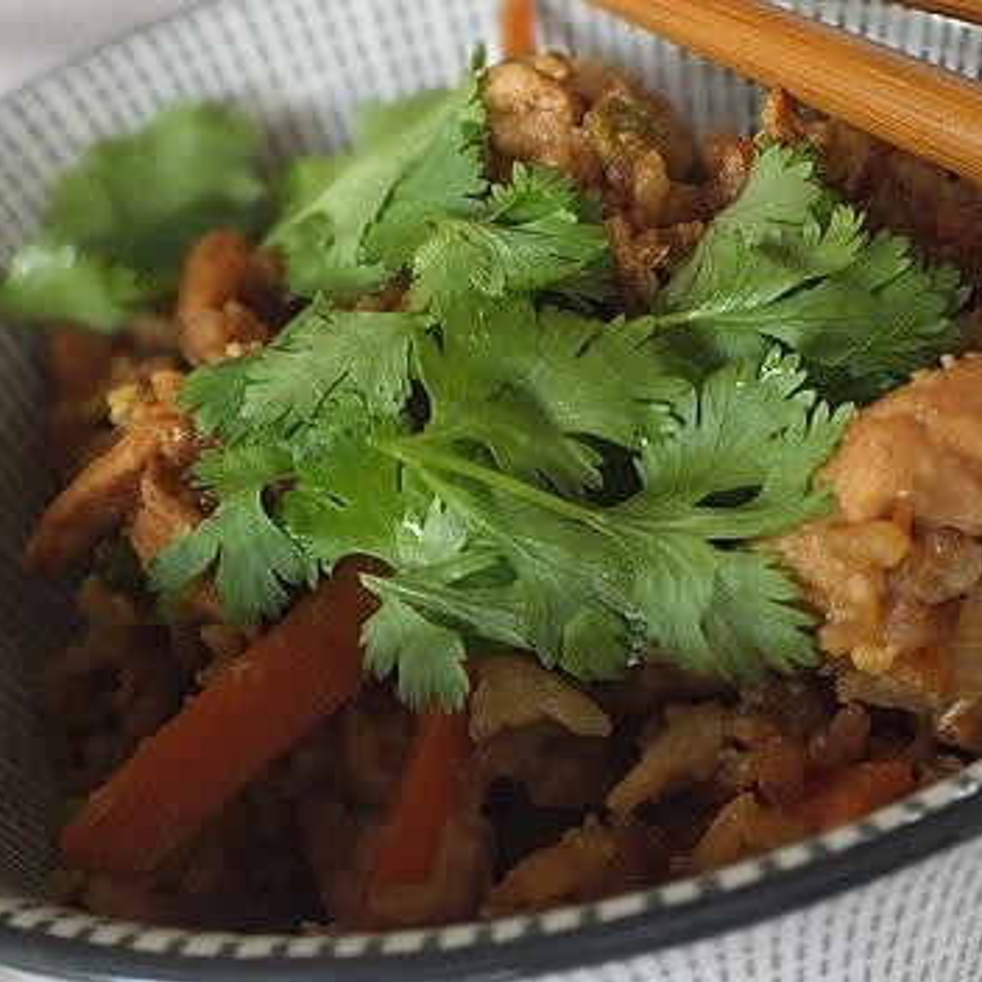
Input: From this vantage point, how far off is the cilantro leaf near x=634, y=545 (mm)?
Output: Around 249 millimetres
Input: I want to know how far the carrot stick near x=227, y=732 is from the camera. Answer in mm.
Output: Around 262 millimetres
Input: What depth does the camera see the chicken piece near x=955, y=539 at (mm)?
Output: Around 244 millimetres
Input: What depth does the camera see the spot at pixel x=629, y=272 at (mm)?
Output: Around 269 millimetres
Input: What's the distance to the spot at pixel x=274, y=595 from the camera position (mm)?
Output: Around 266 millimetres
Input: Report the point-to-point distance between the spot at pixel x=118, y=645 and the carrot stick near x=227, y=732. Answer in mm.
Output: Around 36 millimetres
